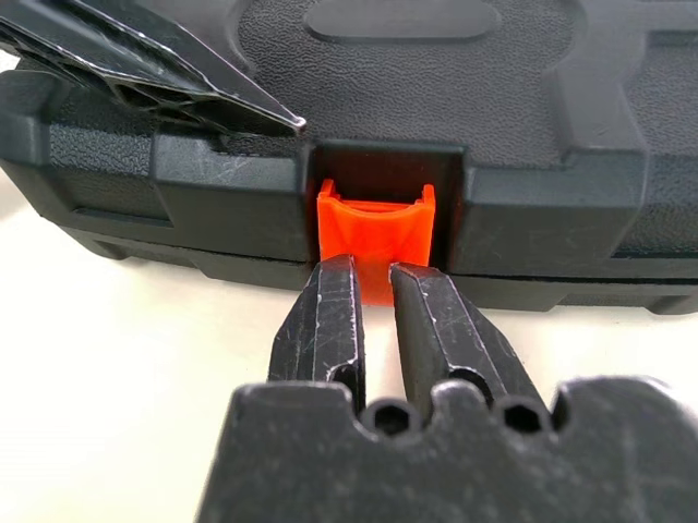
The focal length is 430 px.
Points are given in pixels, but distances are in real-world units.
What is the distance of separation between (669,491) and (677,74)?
104 millimetres

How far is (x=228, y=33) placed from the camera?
0.124 m

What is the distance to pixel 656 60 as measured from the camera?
0.351 ft

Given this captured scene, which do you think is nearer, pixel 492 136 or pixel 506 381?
pixel 506 381

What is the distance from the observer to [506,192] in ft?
0.293

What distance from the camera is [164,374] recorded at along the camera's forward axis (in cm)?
13.5

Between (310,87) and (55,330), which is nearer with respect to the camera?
(310,87)

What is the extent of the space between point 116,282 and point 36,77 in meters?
0.070

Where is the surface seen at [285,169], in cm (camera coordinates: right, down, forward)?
(-1.3, -2.0, 9.6)

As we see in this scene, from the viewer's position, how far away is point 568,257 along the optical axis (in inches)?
3.99

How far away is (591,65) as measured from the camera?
10.6 cm

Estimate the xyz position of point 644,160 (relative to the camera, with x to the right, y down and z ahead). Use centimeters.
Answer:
(6.3, -2.0, 8.9)

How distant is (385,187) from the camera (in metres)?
0.102

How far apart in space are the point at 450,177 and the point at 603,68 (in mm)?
50

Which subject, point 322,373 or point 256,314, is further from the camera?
point 256,314

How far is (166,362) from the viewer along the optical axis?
0.137 m

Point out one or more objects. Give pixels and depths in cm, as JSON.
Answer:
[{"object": "orange latch", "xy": [373, 223], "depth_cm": 9.9}]

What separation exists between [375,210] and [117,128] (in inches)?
2.65
